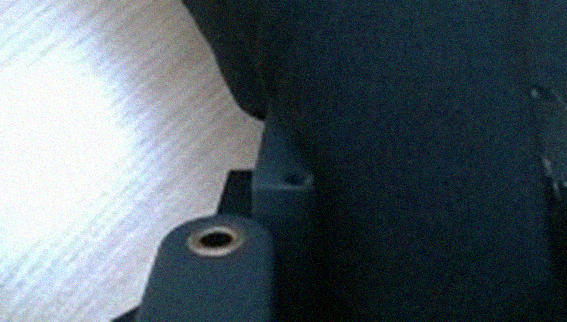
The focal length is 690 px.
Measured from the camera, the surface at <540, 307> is 3.0 inches away.
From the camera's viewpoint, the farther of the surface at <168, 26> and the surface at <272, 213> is the surface at <168, 26>.
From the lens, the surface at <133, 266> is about 6.1 inches away.
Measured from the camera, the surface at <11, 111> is 6.1 inches away.
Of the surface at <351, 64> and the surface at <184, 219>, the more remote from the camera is the surface at <184, 219>.
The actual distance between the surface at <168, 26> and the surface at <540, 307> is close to 4.6 inches.
